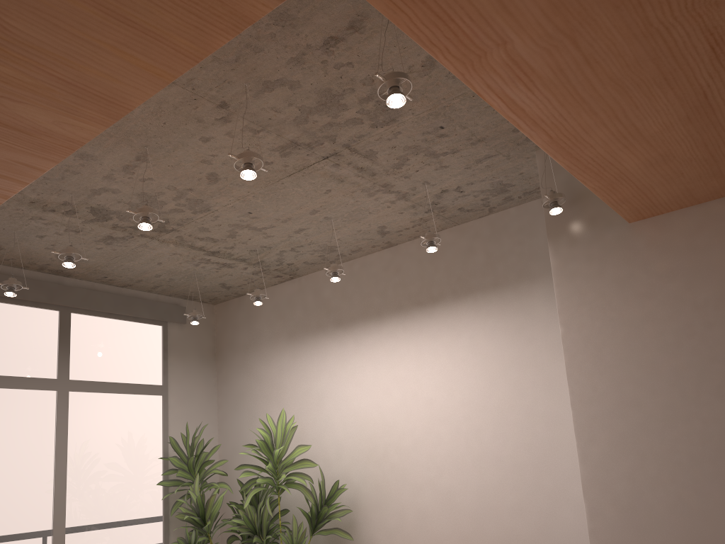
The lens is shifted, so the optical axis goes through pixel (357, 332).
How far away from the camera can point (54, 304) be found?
533 centimetres

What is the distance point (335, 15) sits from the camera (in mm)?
2522

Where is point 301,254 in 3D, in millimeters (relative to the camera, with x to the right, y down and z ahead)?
(-477, -665, 5328)

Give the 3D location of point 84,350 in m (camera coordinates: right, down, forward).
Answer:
(-2.40, 0.16, 5.49)

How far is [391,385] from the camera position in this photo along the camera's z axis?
16.8 feet

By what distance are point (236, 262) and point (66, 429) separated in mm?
1991

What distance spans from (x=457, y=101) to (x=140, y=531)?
453 centimetres

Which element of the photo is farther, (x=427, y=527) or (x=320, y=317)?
(x=320, y=317)

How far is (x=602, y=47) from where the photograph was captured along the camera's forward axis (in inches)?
73.9

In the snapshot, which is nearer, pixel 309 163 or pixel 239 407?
pixel 309 163

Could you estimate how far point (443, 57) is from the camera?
73.6 inches

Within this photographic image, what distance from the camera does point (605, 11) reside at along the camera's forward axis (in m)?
1.72

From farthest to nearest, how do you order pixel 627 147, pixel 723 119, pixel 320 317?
pixel 320 317, pixel 627 147, pixel 723 119

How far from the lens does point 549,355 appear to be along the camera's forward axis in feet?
14.2

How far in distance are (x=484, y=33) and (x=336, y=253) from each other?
143 inches

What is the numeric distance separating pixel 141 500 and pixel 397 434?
2.46 m

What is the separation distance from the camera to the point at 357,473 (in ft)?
17.2

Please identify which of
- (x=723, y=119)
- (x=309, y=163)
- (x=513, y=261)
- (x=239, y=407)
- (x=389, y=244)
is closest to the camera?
(x=723, y=119)

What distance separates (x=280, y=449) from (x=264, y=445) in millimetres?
165

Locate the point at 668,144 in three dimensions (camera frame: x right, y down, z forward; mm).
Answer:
(1246, -757, 2509)

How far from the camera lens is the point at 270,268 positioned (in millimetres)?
5626

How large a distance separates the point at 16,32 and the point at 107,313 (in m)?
4.61

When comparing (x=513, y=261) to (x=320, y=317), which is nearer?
(x=513, y=261)
